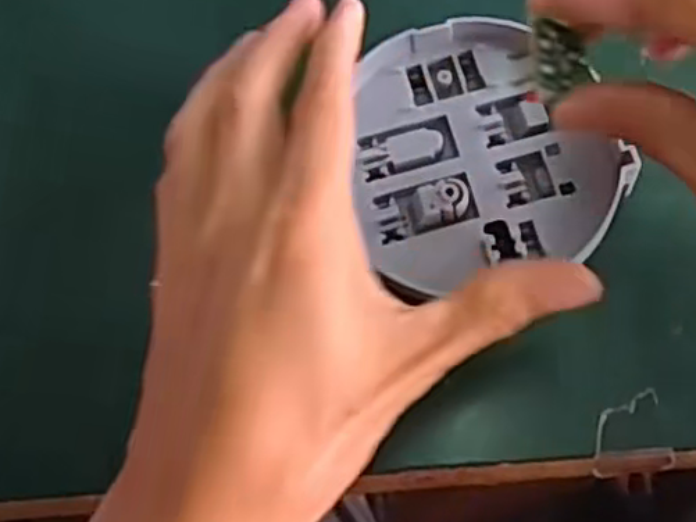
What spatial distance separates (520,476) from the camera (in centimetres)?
30.2

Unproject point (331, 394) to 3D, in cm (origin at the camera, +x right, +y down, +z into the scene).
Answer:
(-0.3, 3.4, 25.1)

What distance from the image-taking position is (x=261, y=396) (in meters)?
0.245

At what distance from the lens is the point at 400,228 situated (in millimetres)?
320

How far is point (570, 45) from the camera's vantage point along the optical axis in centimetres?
26.7

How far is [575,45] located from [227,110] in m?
0.108

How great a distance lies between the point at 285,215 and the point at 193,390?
2.02 inches

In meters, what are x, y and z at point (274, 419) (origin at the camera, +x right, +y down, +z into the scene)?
(-0.017, 0.039, 0.245)

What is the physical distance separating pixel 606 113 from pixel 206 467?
0.144 meters

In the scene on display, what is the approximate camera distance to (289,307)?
9.82 inches

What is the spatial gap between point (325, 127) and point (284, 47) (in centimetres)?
3.8

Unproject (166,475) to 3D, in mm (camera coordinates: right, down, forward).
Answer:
(-45, 53, 251)

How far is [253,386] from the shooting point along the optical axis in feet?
0.806

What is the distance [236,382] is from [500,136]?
13.6cm

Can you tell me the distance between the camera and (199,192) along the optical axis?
0.905 feet

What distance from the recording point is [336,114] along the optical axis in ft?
0.886

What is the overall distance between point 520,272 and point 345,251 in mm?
50

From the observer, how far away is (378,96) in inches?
13.30
